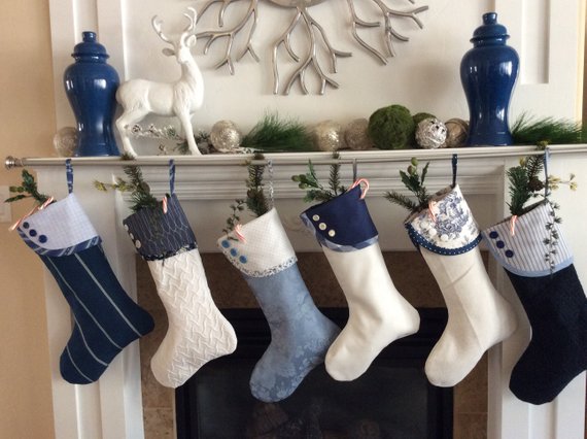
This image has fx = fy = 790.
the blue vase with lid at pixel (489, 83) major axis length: 0.29 m
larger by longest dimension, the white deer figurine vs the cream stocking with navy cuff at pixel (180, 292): the cream stocking with navy cuff
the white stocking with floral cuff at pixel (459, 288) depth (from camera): 1.74 m
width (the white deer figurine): 0.17 m
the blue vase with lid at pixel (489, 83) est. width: 0.12 m
